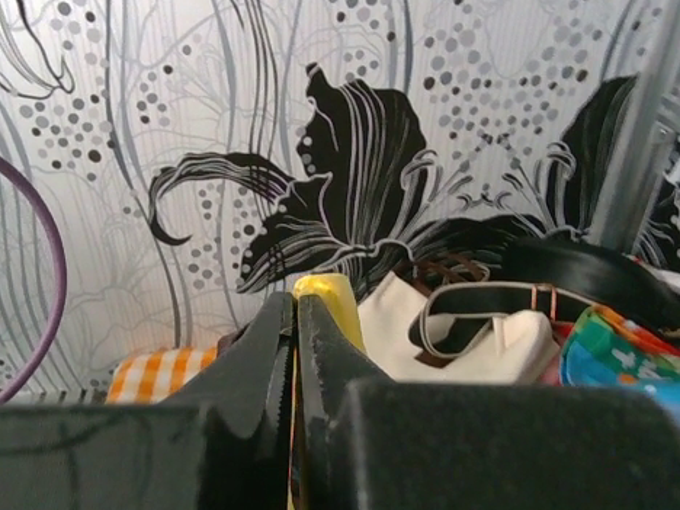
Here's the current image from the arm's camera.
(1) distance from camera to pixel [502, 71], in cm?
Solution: I'd estimate 65.4 cm.
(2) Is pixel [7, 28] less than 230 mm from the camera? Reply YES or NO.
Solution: NO
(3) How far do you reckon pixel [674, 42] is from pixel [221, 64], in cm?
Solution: About 50.3 cm apart.
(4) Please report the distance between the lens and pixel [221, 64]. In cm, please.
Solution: I'd estimate 59.4 cm.
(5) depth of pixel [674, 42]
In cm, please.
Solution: I'd say 64.4 cm.
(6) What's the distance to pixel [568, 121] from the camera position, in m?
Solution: About 0.709 m.
